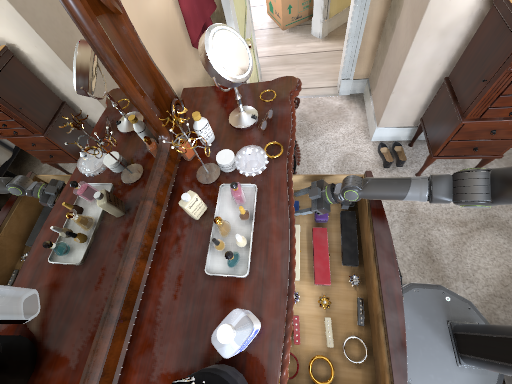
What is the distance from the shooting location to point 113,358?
61.3cm

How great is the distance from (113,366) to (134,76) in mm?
769

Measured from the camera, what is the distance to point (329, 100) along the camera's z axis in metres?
2.260

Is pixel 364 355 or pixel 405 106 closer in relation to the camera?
pixel 364 355

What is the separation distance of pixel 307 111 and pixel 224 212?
1.750 metres

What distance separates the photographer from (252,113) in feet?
3.161

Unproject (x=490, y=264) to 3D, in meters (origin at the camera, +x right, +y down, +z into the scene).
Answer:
(1.405, 0.435, 1.459)

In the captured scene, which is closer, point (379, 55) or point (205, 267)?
point (205, 267)

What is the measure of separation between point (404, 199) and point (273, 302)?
464 mm

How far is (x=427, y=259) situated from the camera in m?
1.522

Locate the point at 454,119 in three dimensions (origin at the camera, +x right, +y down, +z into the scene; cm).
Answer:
(108.8, -39.7, 133.4)

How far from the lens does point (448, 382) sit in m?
1.054

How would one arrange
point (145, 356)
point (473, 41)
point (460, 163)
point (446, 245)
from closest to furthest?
point (145, 356), point (473, 41), point (446, 245), point (460, 163)

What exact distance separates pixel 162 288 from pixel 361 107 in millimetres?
2154

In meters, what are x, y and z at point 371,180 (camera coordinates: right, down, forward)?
(0.341, -0.034, 0.719)

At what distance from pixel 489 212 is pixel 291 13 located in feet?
8.847

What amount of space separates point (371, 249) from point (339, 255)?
5.23 inches

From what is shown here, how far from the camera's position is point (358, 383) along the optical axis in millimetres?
681

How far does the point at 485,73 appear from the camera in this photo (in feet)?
3.680

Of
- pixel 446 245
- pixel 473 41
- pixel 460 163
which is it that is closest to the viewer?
pixel 473 41

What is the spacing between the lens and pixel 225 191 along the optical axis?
32.83 inches

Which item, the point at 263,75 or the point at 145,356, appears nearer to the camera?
the point at 145,356

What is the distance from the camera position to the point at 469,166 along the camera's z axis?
5.777ft
